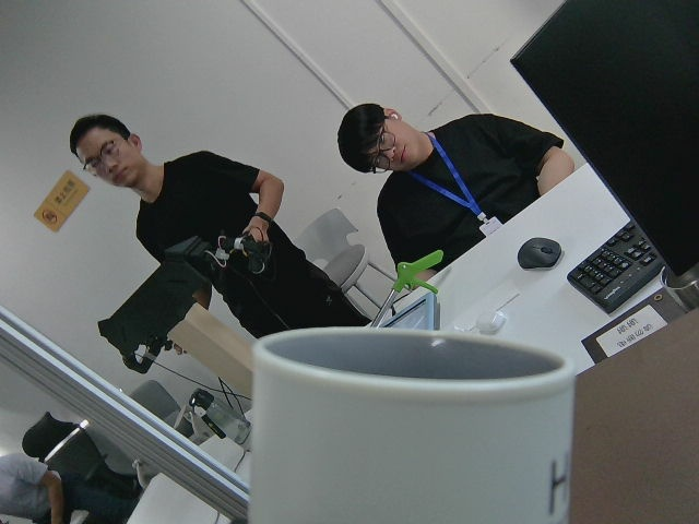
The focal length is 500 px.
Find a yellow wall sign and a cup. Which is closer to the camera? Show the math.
Yellow wall sign: pixel (61, 201), depth ≈ 276.1 cm
Cup: pixel (410, 438), depth ≈ 10.4 cm
Comparison: 10.4 < 276.1
Answer: cup
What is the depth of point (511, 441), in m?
0.11
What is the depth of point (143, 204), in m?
1.83
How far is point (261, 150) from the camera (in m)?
2.55
